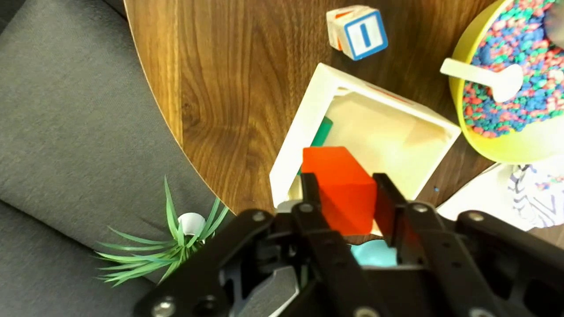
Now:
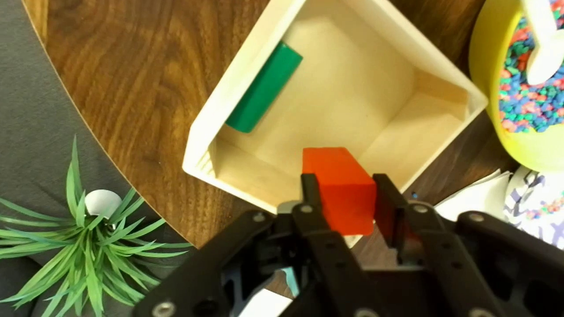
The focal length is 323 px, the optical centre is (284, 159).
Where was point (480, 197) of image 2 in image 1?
[491, 182]
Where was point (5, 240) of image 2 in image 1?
[128, 264]
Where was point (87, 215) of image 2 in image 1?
[184, 235]
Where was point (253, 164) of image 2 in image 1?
hidden
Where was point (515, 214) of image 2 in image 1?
[517, 191]
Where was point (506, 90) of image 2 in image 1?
[480, 112]
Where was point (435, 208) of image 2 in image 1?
[455, 195]
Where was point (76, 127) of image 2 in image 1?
[160, 167]
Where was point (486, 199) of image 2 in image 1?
[496, 182]
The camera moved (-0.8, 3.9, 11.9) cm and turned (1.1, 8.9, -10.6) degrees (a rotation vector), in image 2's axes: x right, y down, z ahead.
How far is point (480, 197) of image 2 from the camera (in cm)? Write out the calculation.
Match in image 1: (491, 182)
Lens distortion: small
With the camera's turn undone = (491, 182) rotated by (-1.1, -8.9, 10.6) degrees = (419, 217)
Disparity in x = 419 - 480 = -61 px
Pixels from centre = 419 - 284 = 135 px
Depth = (focal length * move right - pixels from centre * move ahead) / disparity = (323 * (-0.8) - 135 * 11.9) / (-61) = (-258.4 - 1606.5) / (-61) = -1864.9 / (-61) = 30.6 cm
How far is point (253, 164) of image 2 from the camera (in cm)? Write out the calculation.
Match in image 1: hidden, so can't triangulate
Depth: about 23.6 cm
